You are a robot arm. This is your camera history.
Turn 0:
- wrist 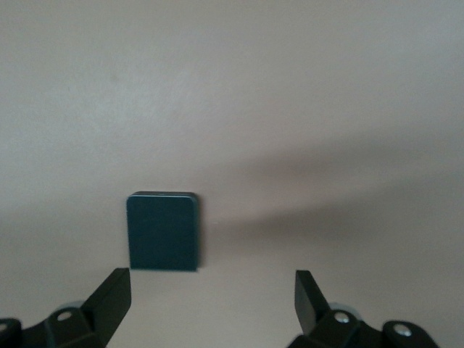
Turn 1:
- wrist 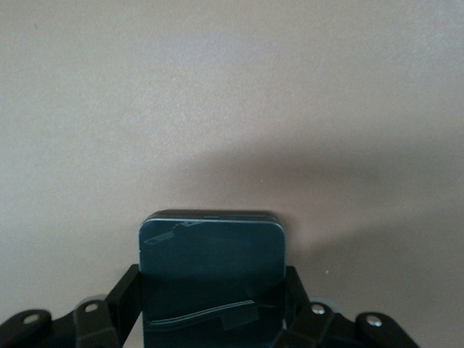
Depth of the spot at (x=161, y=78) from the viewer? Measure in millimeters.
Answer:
147
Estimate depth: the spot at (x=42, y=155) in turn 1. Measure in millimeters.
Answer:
156
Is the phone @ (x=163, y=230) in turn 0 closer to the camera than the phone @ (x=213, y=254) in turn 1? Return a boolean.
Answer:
false
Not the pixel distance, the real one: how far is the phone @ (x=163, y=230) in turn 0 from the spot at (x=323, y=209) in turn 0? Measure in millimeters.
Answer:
163
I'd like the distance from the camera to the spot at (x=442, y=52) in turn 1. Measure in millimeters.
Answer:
134
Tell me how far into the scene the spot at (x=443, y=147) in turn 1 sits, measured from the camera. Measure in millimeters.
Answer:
138
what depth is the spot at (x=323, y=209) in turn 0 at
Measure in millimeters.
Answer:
289
